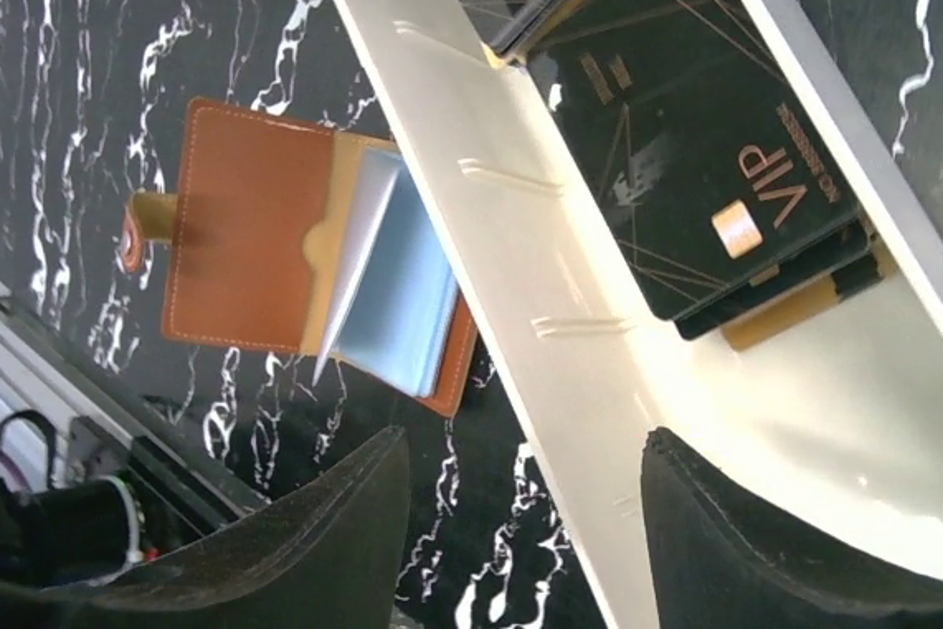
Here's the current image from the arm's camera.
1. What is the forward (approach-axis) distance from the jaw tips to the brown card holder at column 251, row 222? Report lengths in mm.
161
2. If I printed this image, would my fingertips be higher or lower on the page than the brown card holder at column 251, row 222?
lower
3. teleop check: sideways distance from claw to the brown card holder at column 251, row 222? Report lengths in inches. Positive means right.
-4.6
